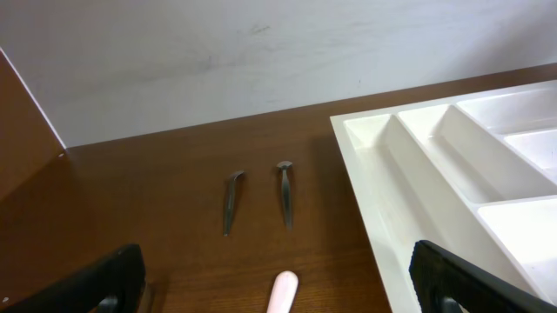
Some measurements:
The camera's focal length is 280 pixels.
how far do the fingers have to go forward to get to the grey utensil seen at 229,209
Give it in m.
0.230 meters
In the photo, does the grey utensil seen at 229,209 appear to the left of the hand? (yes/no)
yes
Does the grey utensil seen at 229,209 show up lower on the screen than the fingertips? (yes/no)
no
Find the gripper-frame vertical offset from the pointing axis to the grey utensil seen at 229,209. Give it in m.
down: 0.152 meters
